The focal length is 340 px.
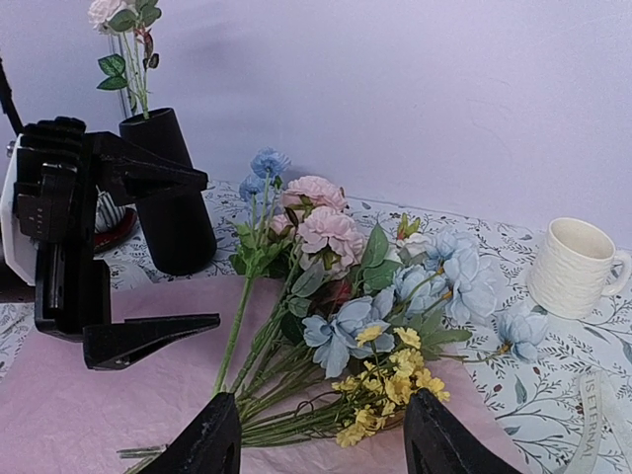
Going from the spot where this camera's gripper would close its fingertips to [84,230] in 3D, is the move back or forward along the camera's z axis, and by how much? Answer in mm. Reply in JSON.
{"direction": "forward", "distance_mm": 65}

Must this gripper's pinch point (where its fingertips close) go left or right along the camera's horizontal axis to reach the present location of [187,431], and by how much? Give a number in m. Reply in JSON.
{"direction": "left", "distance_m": 0.033}

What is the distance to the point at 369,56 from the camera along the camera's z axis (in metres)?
0.46

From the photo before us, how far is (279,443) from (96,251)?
1.499ft

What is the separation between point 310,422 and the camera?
0.23 m

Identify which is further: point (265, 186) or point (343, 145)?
point (343, 145)

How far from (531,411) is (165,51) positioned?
2.761ft

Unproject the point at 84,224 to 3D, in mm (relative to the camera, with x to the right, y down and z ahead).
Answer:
(-130, -6, 156)

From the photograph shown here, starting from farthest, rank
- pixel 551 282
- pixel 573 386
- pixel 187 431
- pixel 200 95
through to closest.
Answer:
pixel 200 95, pixel 551 282, pixel 573 386, pixel 187 431

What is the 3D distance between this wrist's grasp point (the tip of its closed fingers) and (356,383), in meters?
0.15

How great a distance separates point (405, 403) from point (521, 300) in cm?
22.6

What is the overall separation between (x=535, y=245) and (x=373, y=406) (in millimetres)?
376

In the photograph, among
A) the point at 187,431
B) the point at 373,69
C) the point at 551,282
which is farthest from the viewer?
the point at 373,69

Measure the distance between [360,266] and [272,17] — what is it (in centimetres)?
43.5

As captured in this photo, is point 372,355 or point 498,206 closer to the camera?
point 372,355

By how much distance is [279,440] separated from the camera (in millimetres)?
228

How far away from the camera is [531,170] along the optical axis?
431 mm

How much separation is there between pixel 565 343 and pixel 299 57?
550 mm

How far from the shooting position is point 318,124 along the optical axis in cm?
55.2

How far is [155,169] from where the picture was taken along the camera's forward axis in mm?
193

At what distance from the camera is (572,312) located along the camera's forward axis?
0.978ft

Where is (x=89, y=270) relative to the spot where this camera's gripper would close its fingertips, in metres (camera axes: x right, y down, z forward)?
(-0.141, -0.031, 0.079)

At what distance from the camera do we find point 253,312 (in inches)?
14.34

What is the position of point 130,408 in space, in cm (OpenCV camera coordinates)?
(-17.8, 16.5, 25.6)

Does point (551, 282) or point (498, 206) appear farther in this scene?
point (498, 206)

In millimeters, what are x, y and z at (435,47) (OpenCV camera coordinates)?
(168, -264, 406)

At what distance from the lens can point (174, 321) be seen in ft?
0.53
